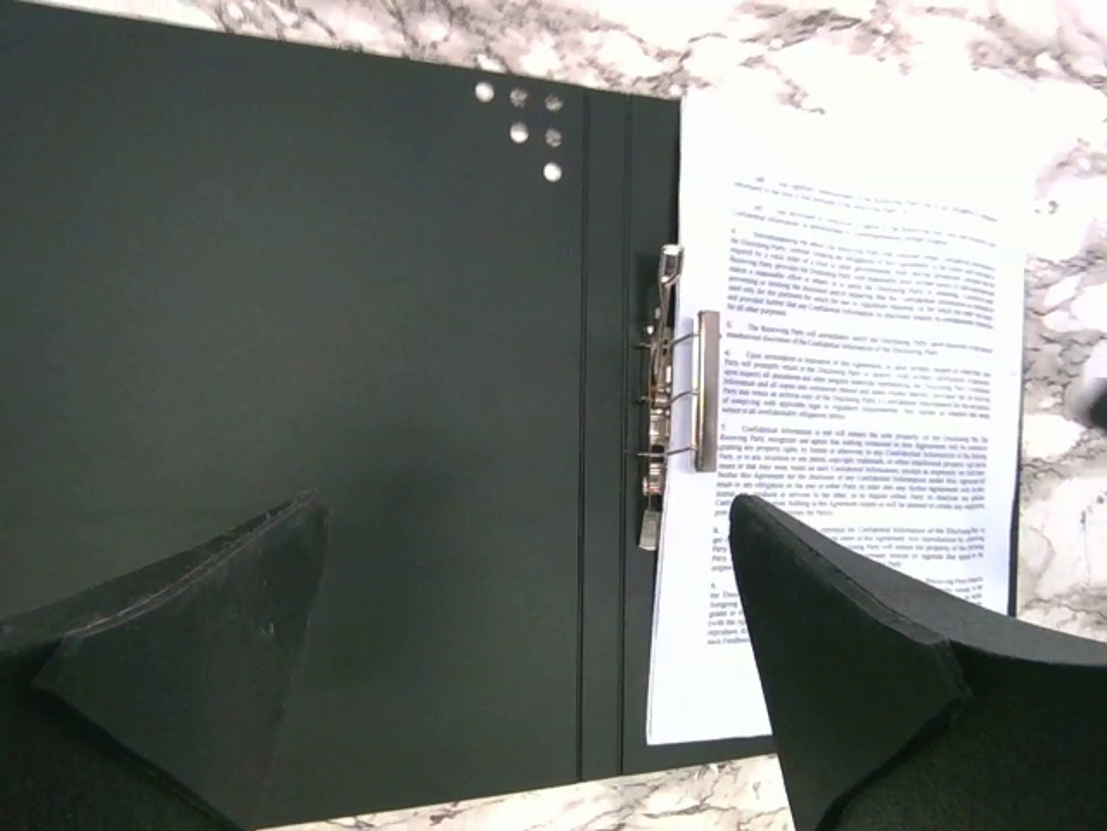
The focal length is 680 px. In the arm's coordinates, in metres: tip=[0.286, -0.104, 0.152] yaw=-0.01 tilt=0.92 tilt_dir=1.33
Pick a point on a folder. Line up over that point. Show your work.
Folder: at (358, 277)
Going straight down, the gripper lands at: (446, 472)
Gap right in the picture ~ -0.036 m
Gap up in the picture ~ 0.079 m
Picture right, in the arm's axes = (cos(yaw), sin(yaw)) = (cos(-0.01), sin(-0.01)) = (1.000, -0.010)
Picture up, in the arm's axes = (-sin(yaw), cos(yaw)) = (0.010, 1.000)
Move = gap right * picture right + gap up * picture up = -0.036 * (1.000, -0.010) + 0.079 * (0.010, 1.000) = (-0.035, 0.079) m
Goal = tip + move = (0.286, -0.104) + (-0.035, 0.079) = (0.251, -0.025) m
Distance to move = sqrt((-0.035)**2 + 0.079**2) = 0.086 m
Lined up to begin with (within 0.02 m)? 0.086 >= 0.02, so no
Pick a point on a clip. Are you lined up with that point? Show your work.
Clip: at (659, 345)
Going straight down, the gripper lands at: (446, 472)
Gap right in the picture ~ 0.092 m
Gap up in the picture ~ 0.056 m
Picture right, in the arm's axes = (cos(yaw), sin(yaw)) = (cos(-0.01), sin(-0.01)) = (1.000, -0.010)
Picture up, in the arm's axes = (-sin(yaw), cos(yaw)) = (0.010, 1.000)
Move = gap right * picture right + gap up * picture up = 0.092 * (1.000, -0.010) + 0.056 * (0.010, 1.000) = (0.093, 0.055) m
Goal = tip + move = (0.286, -0.104) + (0.093, 0.055) = (0.379, -0.049) m
Distance to move = sqrt(0.093**2 + 0.055**2) = 0.108 m
Lined up (within 0.02 m)? 0.108 >= 0.02, so no
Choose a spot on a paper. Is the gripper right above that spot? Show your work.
Paper: at (851, 250)
Going straight down, the gripper lands at: (446, 472)
Gap right in the picture ~ 0.198 m
Gap up in the picture ~ 0.107 m
Picture right, in the arm's axes = (cos(yaw), sin(yaw)) = (cos(-0.01), sin(-0.01)) = (1.000, -0.010)
Picture up, in the arm's axes = (-sin(yaw), cos(yaw)) = (0.010, 1.000)
Move = gap right * picture right + gap up * picture up = 0.198 * (1.000, -0.010) + 0.107 * (0.010, 1.000) = (0.199, 0.105) m
Goal = tip + move = (0.286, -0.104) + (0.199, 0.105) = (0.485, 0.001) m
Distance to move = sqrt(0.199**2 + 0.105**2) = 0.225 m
Lined up (within 0.02 m)? 0.225 >= 0.02, so no
